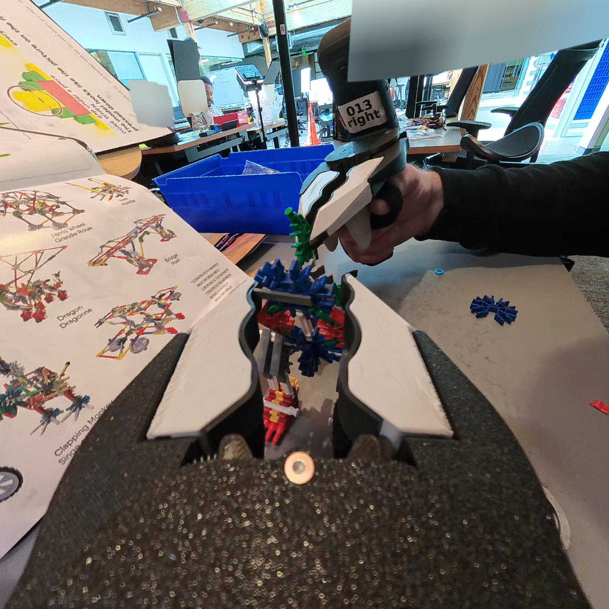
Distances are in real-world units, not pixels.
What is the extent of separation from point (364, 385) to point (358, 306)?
0.133 feet

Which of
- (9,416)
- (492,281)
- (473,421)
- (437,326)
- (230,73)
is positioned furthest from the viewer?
(230,73)

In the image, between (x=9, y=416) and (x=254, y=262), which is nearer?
(x=9, y=416)

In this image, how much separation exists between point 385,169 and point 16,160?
9.43 inches

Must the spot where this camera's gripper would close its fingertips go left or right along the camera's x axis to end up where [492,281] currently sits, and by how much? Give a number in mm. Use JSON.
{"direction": "right", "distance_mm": 214}

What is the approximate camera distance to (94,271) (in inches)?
5.35

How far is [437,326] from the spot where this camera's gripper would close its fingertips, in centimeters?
16.5

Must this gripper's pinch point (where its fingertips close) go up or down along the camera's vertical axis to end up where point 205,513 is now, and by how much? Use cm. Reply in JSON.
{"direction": "down", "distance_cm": 5.2}

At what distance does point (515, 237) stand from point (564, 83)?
6.071 ft

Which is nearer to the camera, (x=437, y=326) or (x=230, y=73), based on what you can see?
(x=437, y=326)

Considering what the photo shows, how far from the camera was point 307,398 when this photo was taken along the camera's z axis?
0.678 ft

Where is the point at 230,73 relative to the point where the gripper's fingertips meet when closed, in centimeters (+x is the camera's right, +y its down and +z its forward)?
(-82.2, -254.4, 268.3)

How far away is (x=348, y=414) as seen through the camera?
0.073m

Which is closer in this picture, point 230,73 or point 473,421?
point 473,421

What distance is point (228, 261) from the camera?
0.187 m

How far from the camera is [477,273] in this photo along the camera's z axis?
30.5cm

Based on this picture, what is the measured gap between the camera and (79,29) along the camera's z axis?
469.6 centimetres

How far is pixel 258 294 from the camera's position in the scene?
11.8cm

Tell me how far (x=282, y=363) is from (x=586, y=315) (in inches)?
11.46

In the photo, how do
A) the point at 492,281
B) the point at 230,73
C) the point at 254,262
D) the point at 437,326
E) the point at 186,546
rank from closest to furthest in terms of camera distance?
1. the point at 186,546
2. the point at 437,326
3. the point at 492,281
4. the point at 254,262
5. the point at 230,73

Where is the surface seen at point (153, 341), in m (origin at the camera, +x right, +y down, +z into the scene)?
(-0.080, 0.020, 0.135)

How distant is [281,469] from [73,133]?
297mm

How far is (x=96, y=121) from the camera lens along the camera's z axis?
225 mm

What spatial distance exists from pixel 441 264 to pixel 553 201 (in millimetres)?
123

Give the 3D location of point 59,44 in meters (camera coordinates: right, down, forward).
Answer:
(-0.227, -0.241, 0.237)

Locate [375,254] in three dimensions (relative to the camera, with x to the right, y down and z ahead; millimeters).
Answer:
(77, -54, 278)

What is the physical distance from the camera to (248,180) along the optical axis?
0.395 metres
